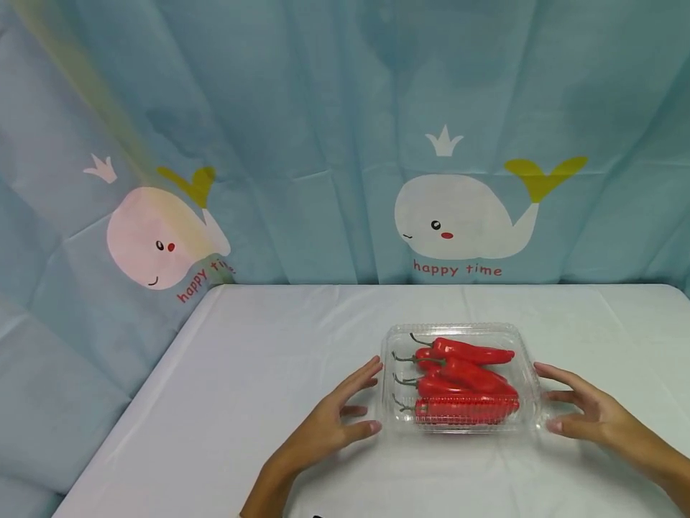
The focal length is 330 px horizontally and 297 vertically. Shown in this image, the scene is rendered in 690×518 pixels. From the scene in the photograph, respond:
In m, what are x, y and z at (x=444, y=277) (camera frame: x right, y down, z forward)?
(0.214, 0.044, 0.696)

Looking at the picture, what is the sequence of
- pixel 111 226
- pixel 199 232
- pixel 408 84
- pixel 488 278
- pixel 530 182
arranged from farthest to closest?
pixel 199 232 > pixel 488 278 > pixel 111 226 > pixel 530 182 > pixel 408 84

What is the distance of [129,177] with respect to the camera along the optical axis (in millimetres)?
629

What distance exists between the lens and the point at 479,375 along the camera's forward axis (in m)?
0.464

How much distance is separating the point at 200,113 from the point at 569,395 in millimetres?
694

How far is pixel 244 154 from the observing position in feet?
1.817

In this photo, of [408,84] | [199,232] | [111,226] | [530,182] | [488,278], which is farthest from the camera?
[199,232]

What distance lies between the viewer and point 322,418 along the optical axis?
16.63 inches

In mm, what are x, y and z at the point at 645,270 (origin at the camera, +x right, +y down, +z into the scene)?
(617, 27, 615)

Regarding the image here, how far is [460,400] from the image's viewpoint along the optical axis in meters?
0.441

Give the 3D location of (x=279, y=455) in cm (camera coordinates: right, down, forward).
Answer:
(-7.5, 25.4, 40.2)

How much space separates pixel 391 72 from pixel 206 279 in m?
0.615

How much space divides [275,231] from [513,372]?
50.8cm

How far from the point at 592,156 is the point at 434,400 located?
453mm

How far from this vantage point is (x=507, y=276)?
66.7 centimetres

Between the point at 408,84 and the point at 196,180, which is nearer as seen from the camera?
the point at 408,84

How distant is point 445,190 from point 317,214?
0.775ft

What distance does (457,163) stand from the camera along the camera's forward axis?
0.506 metres

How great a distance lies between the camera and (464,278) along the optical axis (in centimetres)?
68.7

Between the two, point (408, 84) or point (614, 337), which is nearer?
point (408, 84)

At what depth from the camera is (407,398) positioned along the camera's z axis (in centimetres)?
52.5

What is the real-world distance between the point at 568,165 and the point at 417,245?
30.1 centimetres

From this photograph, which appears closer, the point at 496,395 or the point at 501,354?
the point at 496,395
